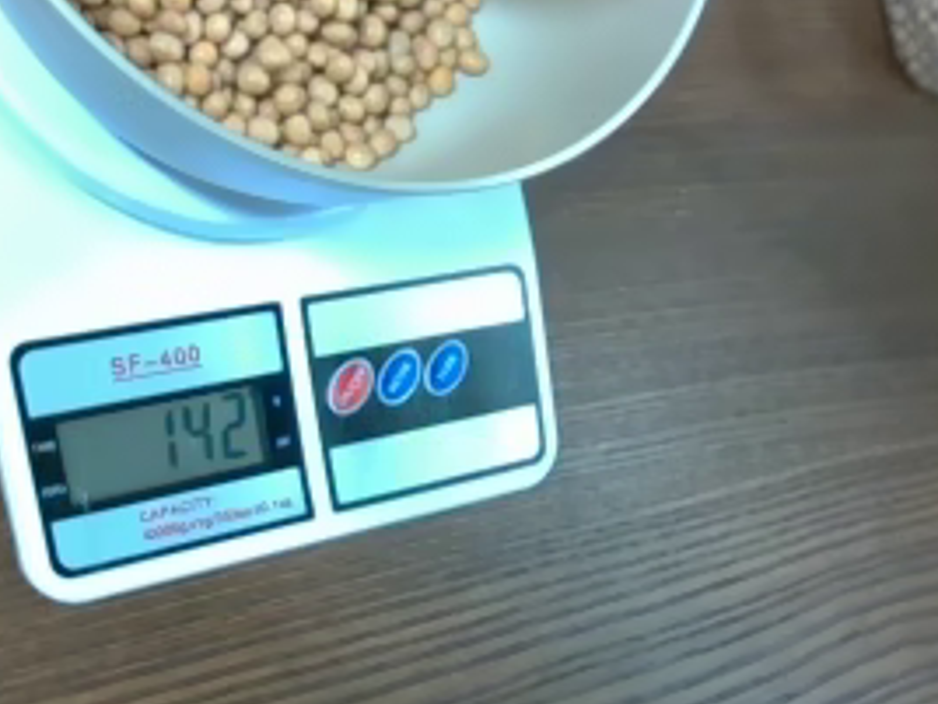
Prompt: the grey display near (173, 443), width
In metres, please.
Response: roughly 0.020 metres

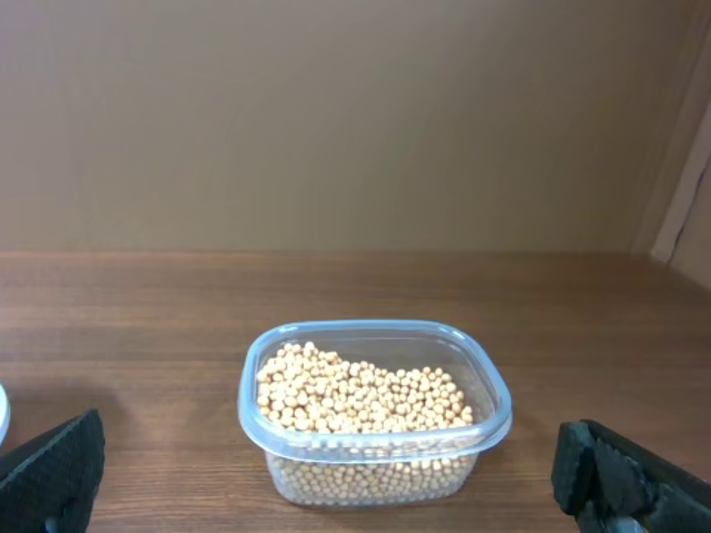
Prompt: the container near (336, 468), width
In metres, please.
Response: roughly 0.155 metres

